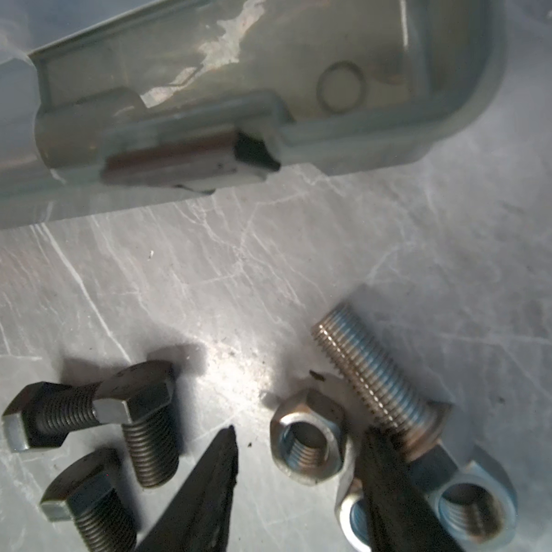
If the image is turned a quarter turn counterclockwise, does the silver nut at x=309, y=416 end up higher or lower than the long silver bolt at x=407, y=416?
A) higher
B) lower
B
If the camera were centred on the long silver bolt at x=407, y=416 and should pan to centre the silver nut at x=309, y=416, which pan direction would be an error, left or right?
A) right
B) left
A
